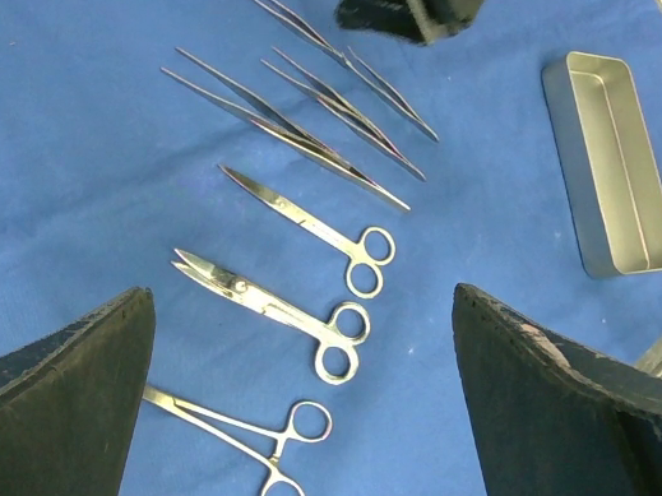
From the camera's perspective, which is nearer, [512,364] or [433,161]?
[512,364]

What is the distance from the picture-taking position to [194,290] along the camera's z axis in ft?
1.066

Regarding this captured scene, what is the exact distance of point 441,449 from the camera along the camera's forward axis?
377mm

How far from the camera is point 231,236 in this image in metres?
0.342

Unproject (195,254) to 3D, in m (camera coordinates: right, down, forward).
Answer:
(-0.082, 0.004, 0.329)

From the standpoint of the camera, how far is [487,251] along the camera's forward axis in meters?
0.429

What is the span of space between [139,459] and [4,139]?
19.0cm

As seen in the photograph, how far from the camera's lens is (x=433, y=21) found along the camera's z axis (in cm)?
29.1

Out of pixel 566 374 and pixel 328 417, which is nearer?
pixel 566 374

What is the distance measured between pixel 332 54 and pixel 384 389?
0.791ft

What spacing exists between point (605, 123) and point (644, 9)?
17.6 cm

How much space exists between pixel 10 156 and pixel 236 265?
0.462 feet

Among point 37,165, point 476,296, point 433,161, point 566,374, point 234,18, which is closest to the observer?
point 566,374

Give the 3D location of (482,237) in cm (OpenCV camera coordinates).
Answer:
(11.7, -0.8, 43.0)

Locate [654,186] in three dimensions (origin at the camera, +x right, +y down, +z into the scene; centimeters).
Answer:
(29.3, -5.6, 50.6)

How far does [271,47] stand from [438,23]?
13.7 cm

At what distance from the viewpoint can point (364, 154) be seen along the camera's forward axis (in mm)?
397

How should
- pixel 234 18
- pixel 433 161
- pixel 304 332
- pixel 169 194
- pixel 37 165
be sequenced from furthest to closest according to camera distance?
pixel 433 161, pixel 234 18, pixel 304 332, pixel 169 194, pixel 37 165

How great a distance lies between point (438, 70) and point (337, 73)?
9.4cm

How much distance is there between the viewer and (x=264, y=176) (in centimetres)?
36.0

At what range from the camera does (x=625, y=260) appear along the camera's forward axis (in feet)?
1.624

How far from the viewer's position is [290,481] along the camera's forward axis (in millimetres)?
325
